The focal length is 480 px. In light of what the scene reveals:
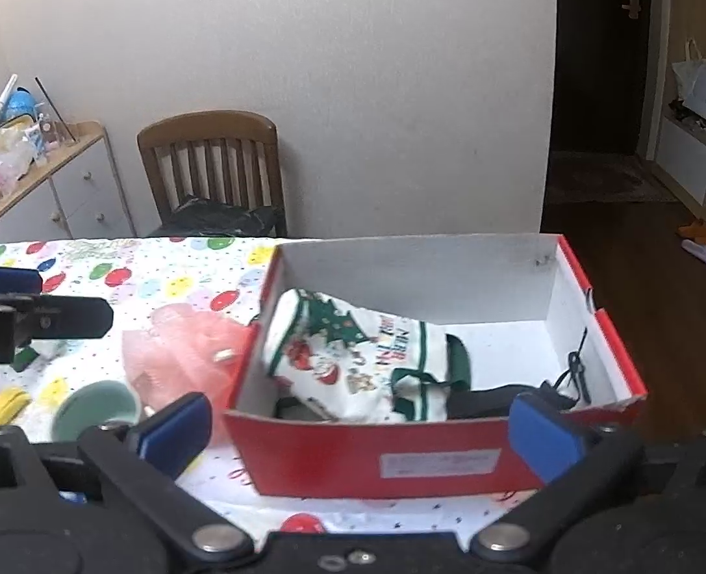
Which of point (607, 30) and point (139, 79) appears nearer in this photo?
point (139, 79)

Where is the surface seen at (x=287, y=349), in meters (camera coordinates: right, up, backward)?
(-0.050, -0.047, -0.362)

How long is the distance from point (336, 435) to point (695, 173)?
8.841 ft

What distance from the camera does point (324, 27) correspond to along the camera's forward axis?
1101 millimetres

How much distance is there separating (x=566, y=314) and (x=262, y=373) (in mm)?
279

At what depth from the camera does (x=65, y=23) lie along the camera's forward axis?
108.7cm

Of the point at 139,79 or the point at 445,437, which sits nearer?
the point at 445,437

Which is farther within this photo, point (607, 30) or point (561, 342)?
point (607, 30)

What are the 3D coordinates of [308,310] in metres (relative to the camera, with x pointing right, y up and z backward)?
(-0.036, -0.019, -0.389)

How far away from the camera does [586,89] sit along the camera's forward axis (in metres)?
2.52

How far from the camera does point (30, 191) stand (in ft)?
3.18

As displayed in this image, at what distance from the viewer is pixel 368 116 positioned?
1236 millimetres

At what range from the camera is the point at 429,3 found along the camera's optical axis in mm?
1043

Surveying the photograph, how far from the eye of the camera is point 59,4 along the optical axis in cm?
105.0

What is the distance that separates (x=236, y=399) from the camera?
315 millimetres

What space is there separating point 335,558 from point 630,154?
335.0 cm

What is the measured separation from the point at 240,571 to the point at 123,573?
0.01m

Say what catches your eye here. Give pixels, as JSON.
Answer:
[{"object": "green cup", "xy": [97, 411]}]
